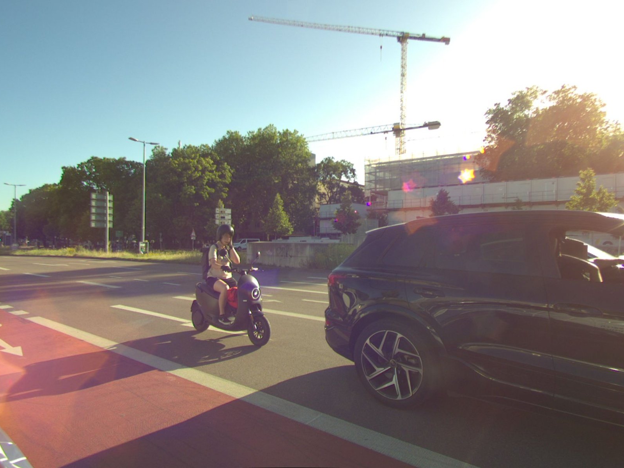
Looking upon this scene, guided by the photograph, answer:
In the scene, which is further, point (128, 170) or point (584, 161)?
point (128, 170)

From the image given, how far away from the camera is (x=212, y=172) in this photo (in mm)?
67903

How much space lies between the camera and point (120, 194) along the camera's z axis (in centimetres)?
7778

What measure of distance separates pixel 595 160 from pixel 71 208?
8713 centimetres

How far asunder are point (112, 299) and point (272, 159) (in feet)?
231

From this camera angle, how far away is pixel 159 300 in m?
9.30

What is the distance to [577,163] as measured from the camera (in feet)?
170

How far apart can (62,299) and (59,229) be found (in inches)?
3059

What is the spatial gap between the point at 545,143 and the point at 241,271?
5450cm

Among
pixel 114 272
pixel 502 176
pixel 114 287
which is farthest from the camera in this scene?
pixel 502 176

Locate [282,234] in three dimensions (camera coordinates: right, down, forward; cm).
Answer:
(-321, 4, 4089)

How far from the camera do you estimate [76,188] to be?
77.6m

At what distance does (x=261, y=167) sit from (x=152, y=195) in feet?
90.9

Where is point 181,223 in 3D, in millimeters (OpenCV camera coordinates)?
(-20932, -1692, 61224)

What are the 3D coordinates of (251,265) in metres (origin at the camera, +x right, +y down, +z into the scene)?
(-0.88, 0.44, 5.62)

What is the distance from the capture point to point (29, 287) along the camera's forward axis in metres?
12.1

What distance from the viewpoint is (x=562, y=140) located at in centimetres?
5372

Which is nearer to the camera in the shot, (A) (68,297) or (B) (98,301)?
(B) (98,301)

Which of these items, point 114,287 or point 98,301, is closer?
point 98,301

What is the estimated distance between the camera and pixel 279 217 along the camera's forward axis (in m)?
40.6

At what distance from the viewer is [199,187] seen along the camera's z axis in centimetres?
6201

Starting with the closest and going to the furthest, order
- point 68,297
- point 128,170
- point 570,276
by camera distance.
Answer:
1. point 570,276
2. point 68,297
3. point 128,170

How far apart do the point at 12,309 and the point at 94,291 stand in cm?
273
